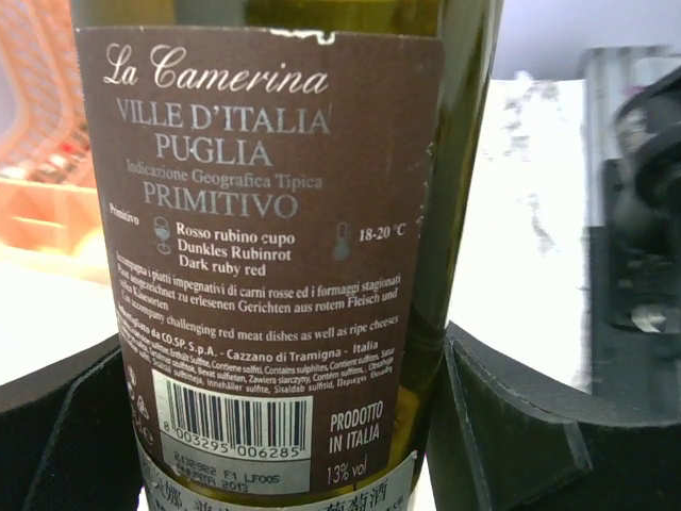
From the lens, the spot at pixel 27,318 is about 50 cm away.
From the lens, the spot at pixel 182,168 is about 6 cm away.
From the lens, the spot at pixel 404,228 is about 7 cm away.
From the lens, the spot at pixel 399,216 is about 6 cm away.
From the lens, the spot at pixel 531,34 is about 62 cm away.
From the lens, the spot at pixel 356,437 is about 8 cm away.
